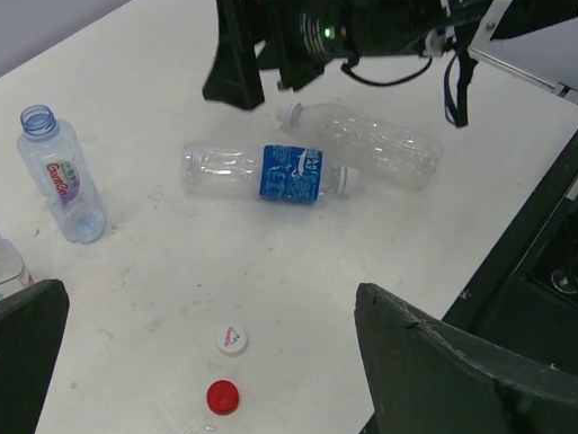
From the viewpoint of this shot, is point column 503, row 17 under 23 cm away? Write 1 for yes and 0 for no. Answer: 0
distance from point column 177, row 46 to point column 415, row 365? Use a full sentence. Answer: The segment joining point column 177, row 46 and point column 415, row 365 has a length of 76 cm.
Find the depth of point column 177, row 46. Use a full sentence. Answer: From the viewpoint of this photo, point column 177, row 46 is 77 cm away.
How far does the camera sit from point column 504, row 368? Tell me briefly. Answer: The depth of point column 504, row 368 is 9 cm.
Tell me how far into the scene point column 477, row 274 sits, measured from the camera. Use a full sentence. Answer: The z-distance from the camera to point column 477, row 274 is 58 cm.
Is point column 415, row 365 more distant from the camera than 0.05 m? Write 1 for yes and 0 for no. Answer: 1
